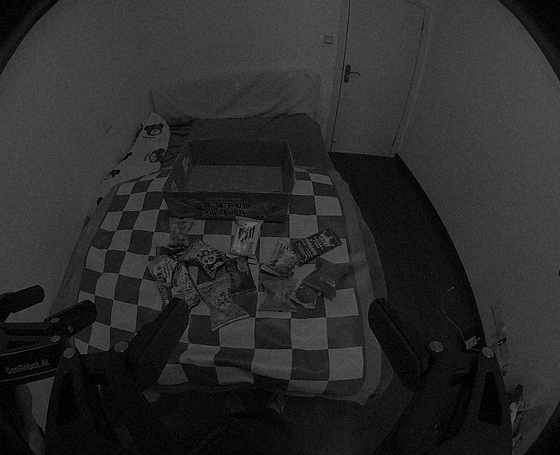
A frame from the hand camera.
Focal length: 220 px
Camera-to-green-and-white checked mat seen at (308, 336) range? Along the camera's viewing axis, the green-and-white checked mat seen at (308, 336) is 47.1 centimeters out.
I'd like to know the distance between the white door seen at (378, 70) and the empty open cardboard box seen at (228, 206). The white door seen at (378, 70) and the empty open cardboard box seen at (228, 206) are 204.1 centimeters apart.
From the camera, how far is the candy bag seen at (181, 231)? From the lens, the candy bag seen at (181, 231) is about 59.3 centimeters away.
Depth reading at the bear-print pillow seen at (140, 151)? Seen from the camera, the bear-print pillow seen at (140, 151) lies at a depth of 130.7 centimeters.
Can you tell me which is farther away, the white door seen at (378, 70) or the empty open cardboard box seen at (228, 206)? Out of the white door seen at (378, 70) and the empty open cardboard box seen at (228, 206), the one further from the camera is the white door.
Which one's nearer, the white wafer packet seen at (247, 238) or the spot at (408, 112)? Looking at the white wafer packet seen at (247, 238) and the spot at (408, 112), what sits nearer the lens is the white wafer packet seen at (247, 238).
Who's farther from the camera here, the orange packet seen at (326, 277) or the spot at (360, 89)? Of the orange packet seen at (326, 277) and the spot at (360, 89), the one farther from the camera is the spot at (360, 89).
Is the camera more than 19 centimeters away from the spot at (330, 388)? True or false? true
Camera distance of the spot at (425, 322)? Looking through the camera, the spot at (425, 322) is about 117.7 centimeters away.
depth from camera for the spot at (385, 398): Seen from the camera, the spot at (385, 398) lies at a depth of 93.0 centimeters.
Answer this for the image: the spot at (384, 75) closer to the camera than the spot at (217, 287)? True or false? false
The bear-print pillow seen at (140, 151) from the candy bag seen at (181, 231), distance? The Euclidean distance from the bear-print pillow seen at (140, 151) to the candy bag seen at (181, 231) measures 123.4 centimeters.
